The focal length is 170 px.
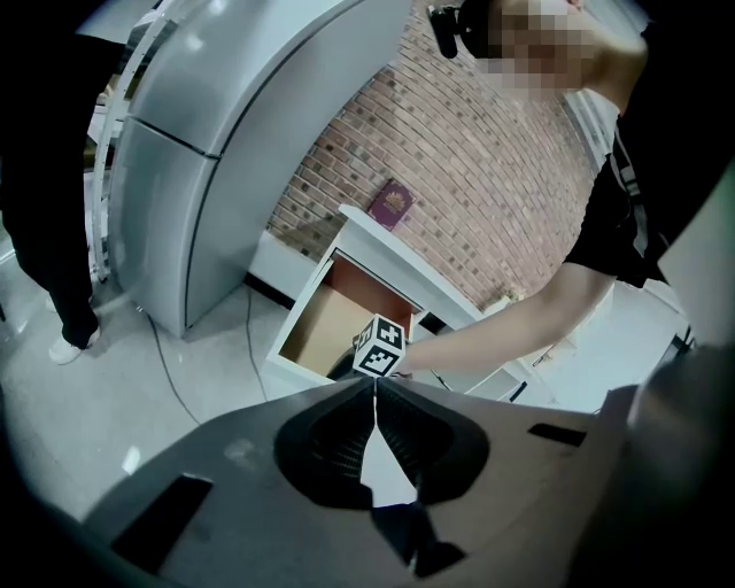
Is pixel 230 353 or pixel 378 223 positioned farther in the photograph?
pixel 378 223

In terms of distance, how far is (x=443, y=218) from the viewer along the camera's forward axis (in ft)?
2.854

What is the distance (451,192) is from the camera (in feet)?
2.634

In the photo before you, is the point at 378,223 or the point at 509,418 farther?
the point at 378,223

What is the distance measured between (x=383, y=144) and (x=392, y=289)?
0.753 meters

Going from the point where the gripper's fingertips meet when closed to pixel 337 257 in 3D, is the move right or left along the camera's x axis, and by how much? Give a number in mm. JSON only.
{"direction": "left", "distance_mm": 95}

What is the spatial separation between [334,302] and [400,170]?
2.403ft

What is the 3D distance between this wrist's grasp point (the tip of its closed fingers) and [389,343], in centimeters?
16.6

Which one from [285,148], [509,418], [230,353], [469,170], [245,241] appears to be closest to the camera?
[509,418]

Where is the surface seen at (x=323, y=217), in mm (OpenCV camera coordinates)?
(-252, -401, 846)

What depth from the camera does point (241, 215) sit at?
0.517 meters

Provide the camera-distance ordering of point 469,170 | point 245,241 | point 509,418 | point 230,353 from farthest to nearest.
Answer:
point 469,170 > point 245,241 > point 230,353 > point 509,418

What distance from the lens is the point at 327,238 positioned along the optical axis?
898 mm

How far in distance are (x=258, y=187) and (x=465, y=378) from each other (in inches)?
46.85

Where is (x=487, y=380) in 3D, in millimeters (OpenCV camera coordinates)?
(547, 408, 685)

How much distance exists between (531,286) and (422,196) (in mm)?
1129

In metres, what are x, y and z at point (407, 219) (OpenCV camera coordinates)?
(0.187, -0.396, 0.871)

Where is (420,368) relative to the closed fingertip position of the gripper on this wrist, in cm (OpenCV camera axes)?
(8.6, 8.7, 20.1)

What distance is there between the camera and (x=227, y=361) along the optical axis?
0.579 metres

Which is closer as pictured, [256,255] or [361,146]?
[361,146]

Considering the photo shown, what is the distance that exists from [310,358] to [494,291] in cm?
126.1

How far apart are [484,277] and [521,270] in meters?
0.342

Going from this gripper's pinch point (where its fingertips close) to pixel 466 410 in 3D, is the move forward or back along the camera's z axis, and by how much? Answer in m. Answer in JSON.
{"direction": "back", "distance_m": 0.057}

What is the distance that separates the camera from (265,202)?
62.7 centimetres

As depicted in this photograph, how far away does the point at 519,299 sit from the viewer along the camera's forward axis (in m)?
0.925

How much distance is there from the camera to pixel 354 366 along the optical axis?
0.282 m

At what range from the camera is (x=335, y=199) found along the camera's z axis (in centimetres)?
80.7
